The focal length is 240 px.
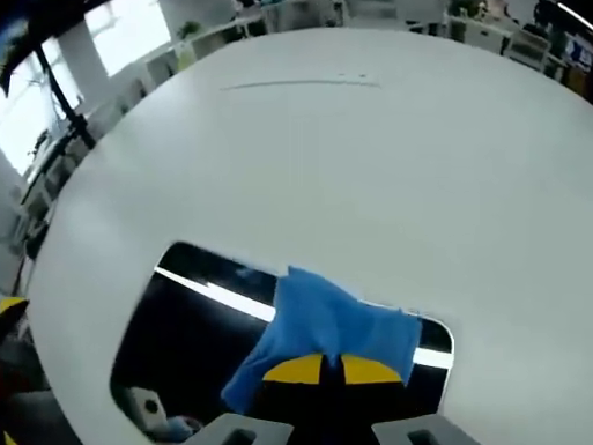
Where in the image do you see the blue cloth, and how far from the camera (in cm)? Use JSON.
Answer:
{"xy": [330, 323], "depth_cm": 11.2}

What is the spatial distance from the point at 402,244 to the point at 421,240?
1.4 centimetres

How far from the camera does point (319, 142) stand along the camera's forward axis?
23.9 cm

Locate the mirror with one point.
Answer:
(185,334)

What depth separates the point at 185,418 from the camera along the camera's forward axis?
0.11 metres

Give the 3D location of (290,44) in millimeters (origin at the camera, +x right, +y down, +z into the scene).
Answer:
(-32, -524, 576)

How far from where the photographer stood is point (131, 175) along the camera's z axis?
1.003ft

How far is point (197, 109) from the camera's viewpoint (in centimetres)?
38.2

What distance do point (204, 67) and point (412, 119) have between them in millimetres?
693

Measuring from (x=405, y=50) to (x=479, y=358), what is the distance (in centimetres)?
62.2

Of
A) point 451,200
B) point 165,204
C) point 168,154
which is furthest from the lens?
point 168,154

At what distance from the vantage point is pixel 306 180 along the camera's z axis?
209 millimetres

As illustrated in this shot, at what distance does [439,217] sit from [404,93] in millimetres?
224

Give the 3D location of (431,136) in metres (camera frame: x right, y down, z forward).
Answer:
(0.140, -0.095, 0.220)

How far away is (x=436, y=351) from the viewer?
0.348ft

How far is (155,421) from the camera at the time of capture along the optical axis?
10.8 centimetres

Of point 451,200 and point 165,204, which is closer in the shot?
point 451,200

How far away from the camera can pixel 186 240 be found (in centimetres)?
19.8

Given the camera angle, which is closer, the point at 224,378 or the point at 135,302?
the point at 224,378
